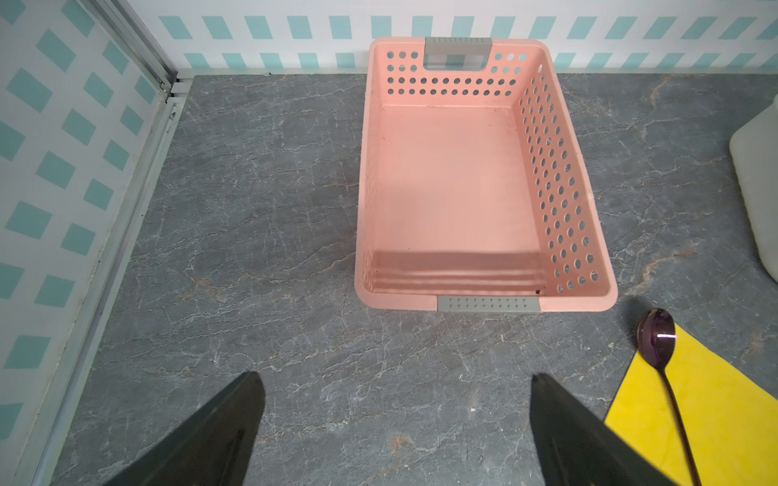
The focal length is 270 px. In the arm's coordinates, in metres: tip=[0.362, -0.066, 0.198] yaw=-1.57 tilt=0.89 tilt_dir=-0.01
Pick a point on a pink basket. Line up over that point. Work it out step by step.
Pink basket: pixel (479, 233)
Going straight down, the gripper lands at: (389, 376)
Gap right in the picture: about 0.106 m
Gap up in the picture: about 0.141 m
Picture right, in the arm's axes = (cos(yaw), sin(yaw)) = (cos(-1.57), sin(-1.57)) = (0.001, -1.000)
Picture up, in the arm's axes = (-sin(yaw), cos(yaw)) = (1.000, 0.001)
Move = gap right * picture right + gap up * picture up = 0.106 * (0.001, -1.000) + 0.141 * (1.000, 0.001) = (0.141, -0.106) m
Goal = tip + move = (0.362, -0.066) + (0.141, -0.106) = (0.503, -0.172) m
Length of the move = sqrt(0.141^2 + (-0.106)^2) = 0.176 m
Lined up to begin with (within 0.02 m)? 0.176 >= 0.02, so no
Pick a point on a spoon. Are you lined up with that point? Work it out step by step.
Spoon: pixel (657, 336)
Going straight down, the gripper lands at: (389, 376)
Gap right in the picture: about 0.261 m
Gap up in the picture: about 0.031 m
Picture right, in the arm's axes = (cos(yaw), sin(yaw)) = (cos(-1.57), sin(-1.57)) = (0.001, -1.000)
Picture up, in the arm's axes = (-sin(yaw), cos(yaw)) = (1.000, 0.001)
Move = gap right * picture right + gap up * picture up = 0.261 * (0.001, -1.000) + 0.031 * (1.000, 0.001) = (0.031, -0.261) m
Goal = tip + move = (0.362, -0.066) + (0.031, -0.261) = (0.393, -0.327) m
Length of the move = sqrt(0.031^2 + (-0.261)^2) = 0.263 m
Lined up (within 0.02 m)? 0.263 >= 0.02, so no
